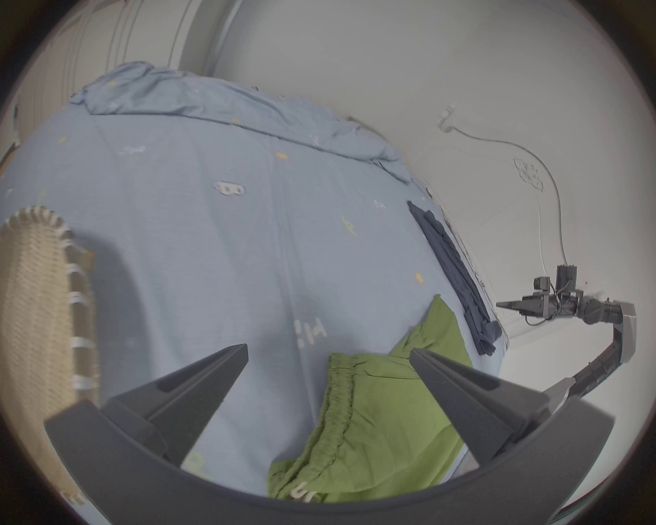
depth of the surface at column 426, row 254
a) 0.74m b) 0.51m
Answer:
b
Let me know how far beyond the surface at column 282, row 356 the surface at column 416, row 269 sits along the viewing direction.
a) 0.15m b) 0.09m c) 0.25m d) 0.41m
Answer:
c
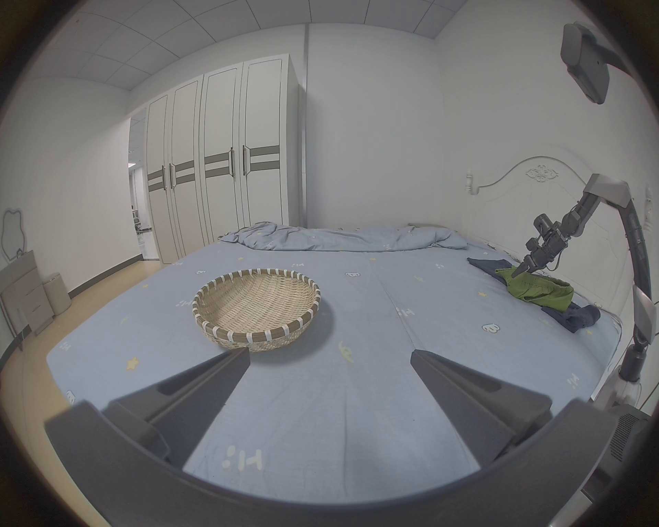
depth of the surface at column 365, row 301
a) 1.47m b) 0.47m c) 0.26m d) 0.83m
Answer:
b
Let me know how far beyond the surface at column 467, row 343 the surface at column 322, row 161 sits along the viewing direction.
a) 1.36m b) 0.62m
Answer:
a
